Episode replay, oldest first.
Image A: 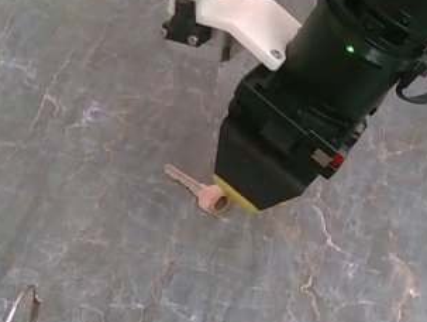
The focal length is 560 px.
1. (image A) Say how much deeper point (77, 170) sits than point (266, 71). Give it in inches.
2.6 inches.
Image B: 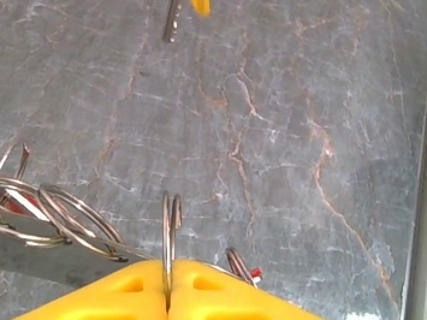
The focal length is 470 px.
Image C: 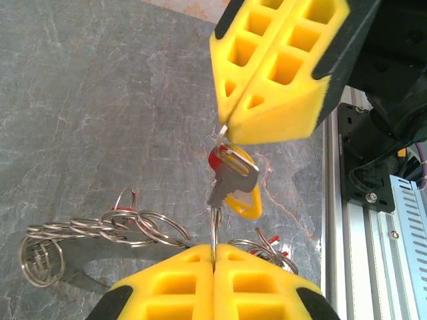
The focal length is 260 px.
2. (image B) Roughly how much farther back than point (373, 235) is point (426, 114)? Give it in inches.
3.6 inches.
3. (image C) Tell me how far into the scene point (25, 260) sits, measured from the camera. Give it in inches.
9.3 inches.
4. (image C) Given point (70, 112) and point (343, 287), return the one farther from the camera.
Point (70, 112).
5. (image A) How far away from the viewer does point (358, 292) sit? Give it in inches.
14.1 inches.
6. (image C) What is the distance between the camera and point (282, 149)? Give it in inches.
15.0 inches.
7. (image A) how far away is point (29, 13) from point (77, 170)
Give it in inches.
6.4 inches.
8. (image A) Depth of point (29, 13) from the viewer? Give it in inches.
17.8 inches.
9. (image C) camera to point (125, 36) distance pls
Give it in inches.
18.7 inches.
